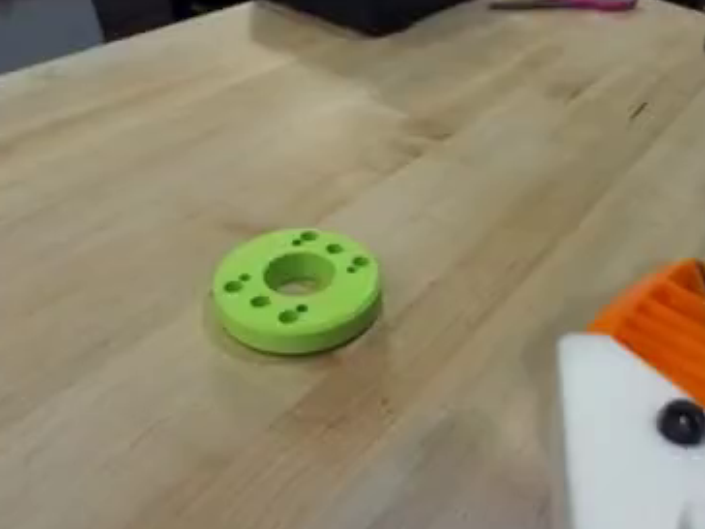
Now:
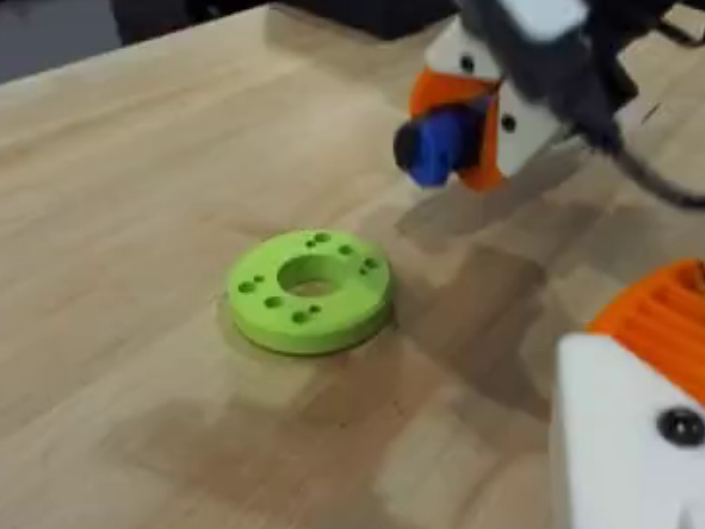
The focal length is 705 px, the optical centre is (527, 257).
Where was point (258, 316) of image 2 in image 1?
[244, 316]
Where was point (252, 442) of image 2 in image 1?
[239, 443]
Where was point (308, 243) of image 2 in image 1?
[295, 241]
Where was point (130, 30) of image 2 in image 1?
[112, 26]
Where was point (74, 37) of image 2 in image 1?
[55, 34]
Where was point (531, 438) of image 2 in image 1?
[527, 436]
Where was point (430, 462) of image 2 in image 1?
[420, 461]
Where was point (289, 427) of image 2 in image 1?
[277, 427]
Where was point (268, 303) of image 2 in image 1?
[254, 302]
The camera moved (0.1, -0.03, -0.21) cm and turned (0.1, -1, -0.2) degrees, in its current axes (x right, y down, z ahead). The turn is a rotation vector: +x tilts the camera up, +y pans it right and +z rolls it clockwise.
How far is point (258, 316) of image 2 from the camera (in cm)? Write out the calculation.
In image 1: (244, 316)
Lens distortion: small
With the camera's turn undone = (244, 316) rotated by (-0.1, 1, 0.2) degrees = (258, 316)
Shift in x = 258 - 258 = 0 px, too small to triangulate
Depth ≈ 36.3 cm
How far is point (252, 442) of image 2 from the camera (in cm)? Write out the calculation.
In image 1: (239, 443)
Lens distortion: small
With the camera's turn undone = (239, 443) rotated by (-0.1, 1, 0.2) degrees = (252, 442)
Shift in x = 252 - 252 = 0 px, too small to triangulate
Depth ≈ 32.6 cm
